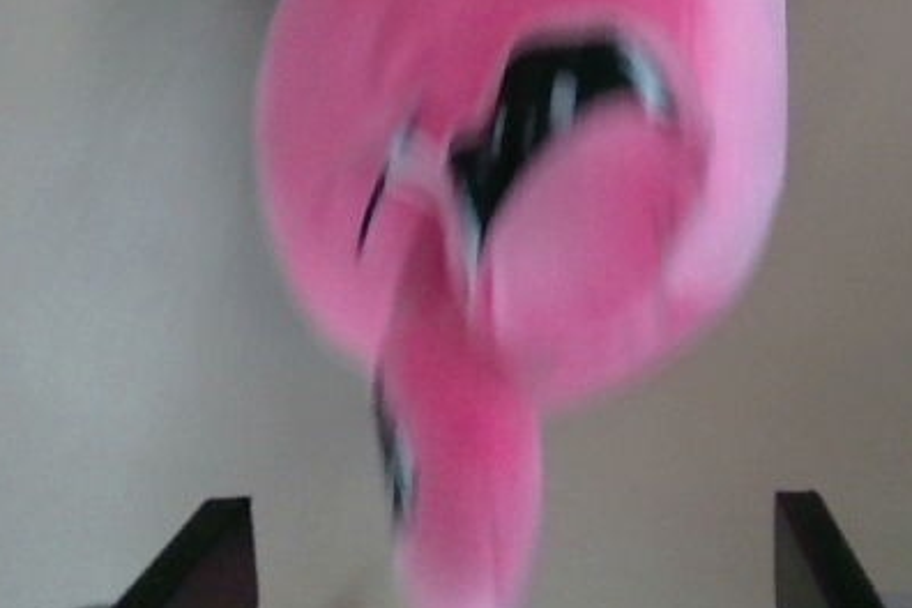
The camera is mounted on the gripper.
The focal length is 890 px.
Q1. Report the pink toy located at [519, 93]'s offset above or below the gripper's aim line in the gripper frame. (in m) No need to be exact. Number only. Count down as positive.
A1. -0.08

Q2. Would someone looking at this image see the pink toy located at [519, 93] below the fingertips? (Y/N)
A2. N

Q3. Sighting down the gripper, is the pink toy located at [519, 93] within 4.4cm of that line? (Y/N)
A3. N

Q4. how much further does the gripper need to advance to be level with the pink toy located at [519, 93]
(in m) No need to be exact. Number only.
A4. 0.01

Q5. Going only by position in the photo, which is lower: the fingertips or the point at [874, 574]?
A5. the point at [874, 574]

